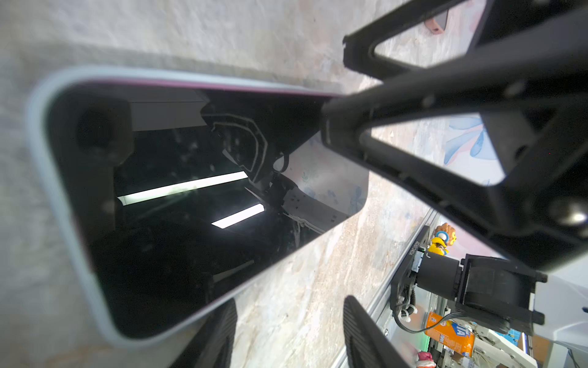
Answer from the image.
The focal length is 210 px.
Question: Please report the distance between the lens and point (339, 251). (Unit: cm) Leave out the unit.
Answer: 17.0

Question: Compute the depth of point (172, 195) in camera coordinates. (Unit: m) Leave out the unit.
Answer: 0.064

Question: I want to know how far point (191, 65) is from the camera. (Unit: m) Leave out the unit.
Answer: 0.070

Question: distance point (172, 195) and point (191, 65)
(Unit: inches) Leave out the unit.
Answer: 1.7

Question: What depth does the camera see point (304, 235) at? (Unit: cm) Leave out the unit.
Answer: 11.8

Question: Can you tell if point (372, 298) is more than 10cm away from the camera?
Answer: Yes

